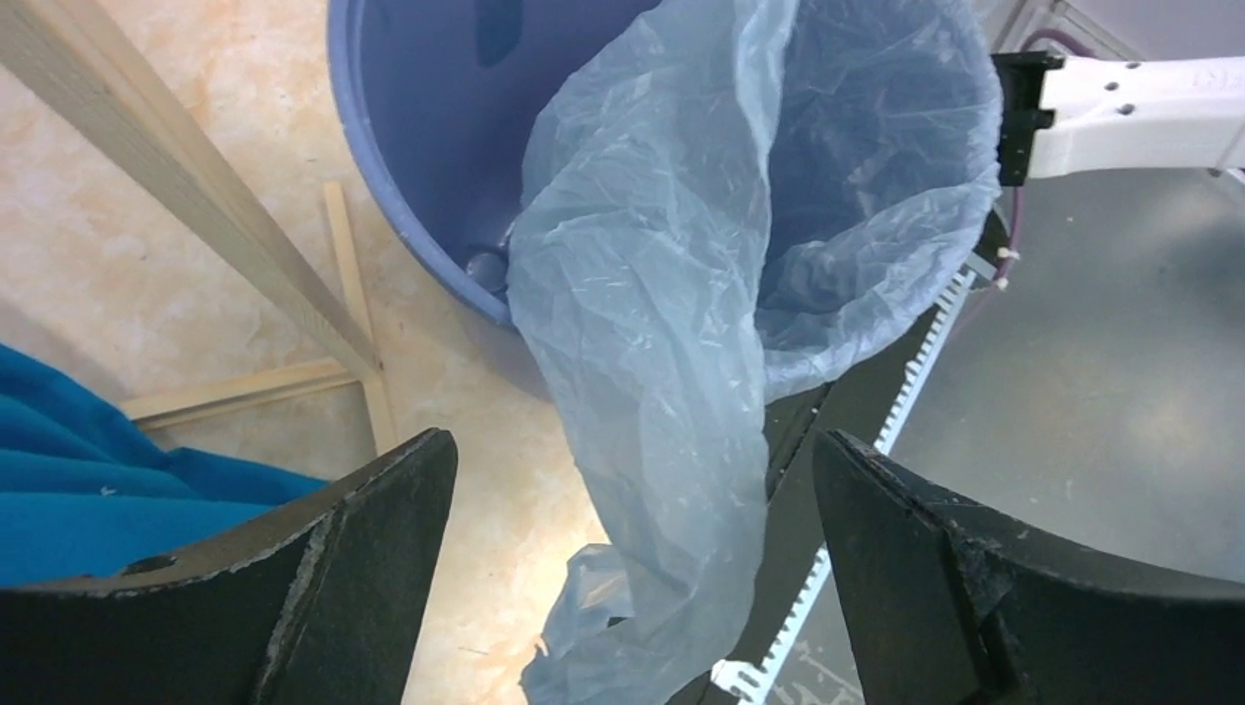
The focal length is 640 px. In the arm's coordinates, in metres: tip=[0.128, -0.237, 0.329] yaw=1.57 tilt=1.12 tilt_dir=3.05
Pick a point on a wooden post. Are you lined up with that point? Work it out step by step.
Wooden post: pixel (66, 50)
Spot straight below the gripper: (626, 438)
Gap right in the picture: about -0.110 m
Gap up in the picture: about 0.063 m
Picture right, in the arm's axes = (cos(yaw), sin(yaw)) = (cos(1.57), sin(1.57)) = (0.001, 1.000)
Picture up, in the arm's axes = (-sin(yaw), cos(yaw)) = (-1.000, 0.001)
Move = gap right * picture right + gap up * picture up = -0.110 * (0.001, 1.000) + 0.063 * (-1.000, 0.001) = (-0.063, -0.110) m
Target = tip + move = (0.128, -0.237) + (-0.063, -0.110) = (0.065, -0.347) m
Length of the move = sqrt((-0.063)^2 + (-0.110)^2) = 0.127 m
Lined up (within 0.02 m)? 0.127 >= 0.02, so no
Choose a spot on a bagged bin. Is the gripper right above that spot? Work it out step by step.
Bagged bin: pixel (762, 184)
Spot straight below the gripper: (626, 438)
Gap right in the picture: about 0.037 m
Gap up in the picture: about 0.071 m
Picture right, in the arm's axes = (cos(yaw), sin(yaw)) = (cos(1.57), sin(1.57)) = (0.001, 1.000)
Picture up, in the arm's axes = (-sin(yaw), cos(yaw)) = (-1.000, 0.001)
Move = gap right * picture right + gap up * picture up = 0.037 * (0.001, 1.000) + 0.071 * (-1.000, 0.001) = (-0.071, 0.037) m
Target = tip + move = (0.128, -0.237) + (-0.071, 0.037) = (0.057, -0.200) m
Length of the move = sqrt((-0.071)^2 + 0.037^2) = 0.080 m
Lined up (within 0.02 m)? 0.080 >= 0.02, so no
